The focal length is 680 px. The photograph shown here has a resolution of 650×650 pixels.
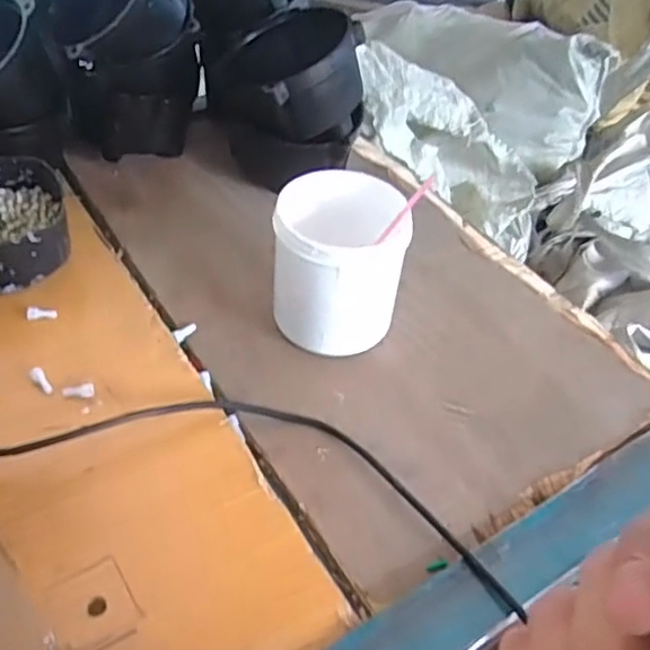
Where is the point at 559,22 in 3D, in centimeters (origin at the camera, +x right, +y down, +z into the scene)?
(63.3, -81.9, 183.5)

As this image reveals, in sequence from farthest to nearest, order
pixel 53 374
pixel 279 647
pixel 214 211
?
pixel 214 211, pixel 53 374, pixel 279 647

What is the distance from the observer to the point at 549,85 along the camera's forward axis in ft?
4.907

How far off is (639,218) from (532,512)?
1.351 metres

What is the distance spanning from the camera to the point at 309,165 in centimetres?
62.6

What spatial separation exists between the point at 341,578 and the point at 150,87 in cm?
44.7

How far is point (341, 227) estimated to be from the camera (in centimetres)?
49.8

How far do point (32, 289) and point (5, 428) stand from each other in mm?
137

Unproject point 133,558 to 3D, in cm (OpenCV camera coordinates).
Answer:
(-10.9, 13.3, 38.6)

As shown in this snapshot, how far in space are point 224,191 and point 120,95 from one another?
128 millimetres

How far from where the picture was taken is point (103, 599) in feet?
1.208

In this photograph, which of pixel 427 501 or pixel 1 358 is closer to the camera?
pixel 427 501

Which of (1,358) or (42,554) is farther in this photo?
(1,358)

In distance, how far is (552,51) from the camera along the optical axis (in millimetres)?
1505

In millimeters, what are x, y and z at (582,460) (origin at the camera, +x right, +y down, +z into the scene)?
(176, 93, 466)

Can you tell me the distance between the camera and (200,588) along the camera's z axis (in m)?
0.376

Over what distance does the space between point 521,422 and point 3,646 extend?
350mm

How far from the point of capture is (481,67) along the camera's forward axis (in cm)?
160.3

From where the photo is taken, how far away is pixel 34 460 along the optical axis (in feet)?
1.378

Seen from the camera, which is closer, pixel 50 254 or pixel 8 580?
pixel 8 580

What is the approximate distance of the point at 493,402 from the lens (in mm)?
495

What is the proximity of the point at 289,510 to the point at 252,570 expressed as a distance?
4.7cm

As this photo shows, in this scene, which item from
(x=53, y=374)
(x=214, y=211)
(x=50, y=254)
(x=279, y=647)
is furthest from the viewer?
(x=214, y=211)
